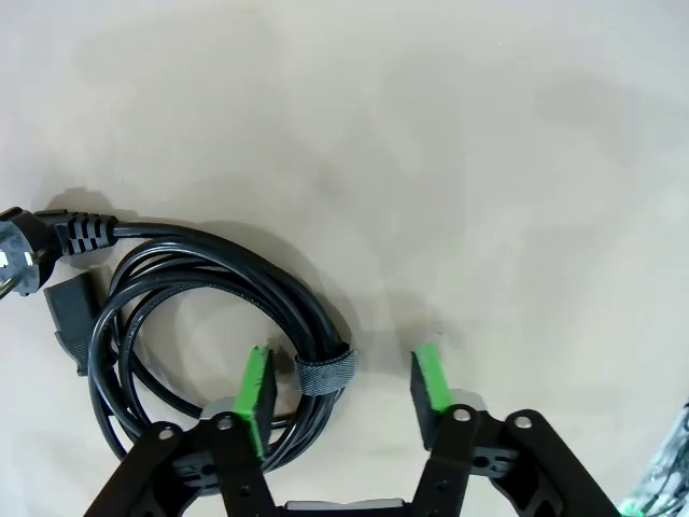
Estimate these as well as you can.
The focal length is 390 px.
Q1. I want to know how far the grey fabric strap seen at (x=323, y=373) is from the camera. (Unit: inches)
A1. 5.4 inches.

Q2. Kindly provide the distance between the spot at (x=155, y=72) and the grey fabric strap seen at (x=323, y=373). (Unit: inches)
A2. 5.0 inches.

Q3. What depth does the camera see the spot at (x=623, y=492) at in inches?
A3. 8.0 inches.

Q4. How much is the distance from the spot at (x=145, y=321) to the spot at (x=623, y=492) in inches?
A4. 13.2 inches.

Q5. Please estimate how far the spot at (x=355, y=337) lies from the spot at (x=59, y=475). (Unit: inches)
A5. 9.5 inches.

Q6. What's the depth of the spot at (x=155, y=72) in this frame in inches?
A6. 4.8 inches.

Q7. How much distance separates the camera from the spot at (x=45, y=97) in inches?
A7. 4.8 inches.

